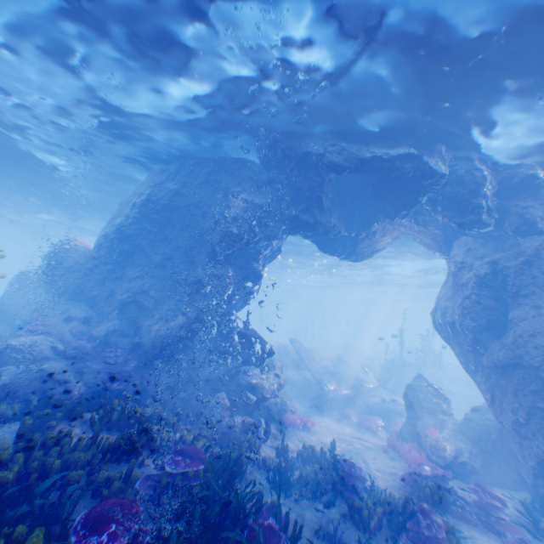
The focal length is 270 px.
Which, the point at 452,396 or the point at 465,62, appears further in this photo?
the point at 452,396

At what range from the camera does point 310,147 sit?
415 inches

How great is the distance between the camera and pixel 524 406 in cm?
940

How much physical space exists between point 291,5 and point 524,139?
9.15m

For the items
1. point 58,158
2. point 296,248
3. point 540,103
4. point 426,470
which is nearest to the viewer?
point 540,103

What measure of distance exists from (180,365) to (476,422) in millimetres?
13842

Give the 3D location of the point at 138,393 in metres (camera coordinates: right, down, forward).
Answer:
(-5.52, 5.00, 11.22)

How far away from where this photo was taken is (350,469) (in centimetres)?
954

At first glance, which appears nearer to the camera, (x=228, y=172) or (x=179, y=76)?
(x=179, y=76)

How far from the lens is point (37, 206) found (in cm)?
2567

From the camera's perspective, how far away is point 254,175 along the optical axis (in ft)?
42.5

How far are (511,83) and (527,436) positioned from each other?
11338 millimetres

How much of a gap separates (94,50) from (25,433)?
10.7 m

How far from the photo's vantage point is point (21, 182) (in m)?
20.1

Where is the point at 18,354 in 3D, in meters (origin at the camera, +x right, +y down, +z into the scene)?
(-9.79, 3.17, 10.50)

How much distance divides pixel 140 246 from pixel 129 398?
7.36 m

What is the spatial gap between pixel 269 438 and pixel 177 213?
1176cm

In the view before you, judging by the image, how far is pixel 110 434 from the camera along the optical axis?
779cm

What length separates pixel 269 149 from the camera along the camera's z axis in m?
11.4

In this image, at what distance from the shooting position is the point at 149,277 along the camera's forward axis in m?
13.9

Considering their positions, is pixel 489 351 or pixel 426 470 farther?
pixel 489 351

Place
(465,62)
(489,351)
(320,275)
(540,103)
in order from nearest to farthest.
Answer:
(465,62) → (540,103) → (489,351) → (320,275)

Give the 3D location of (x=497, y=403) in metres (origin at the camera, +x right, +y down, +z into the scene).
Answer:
(8.63, 5.02, 10.40)
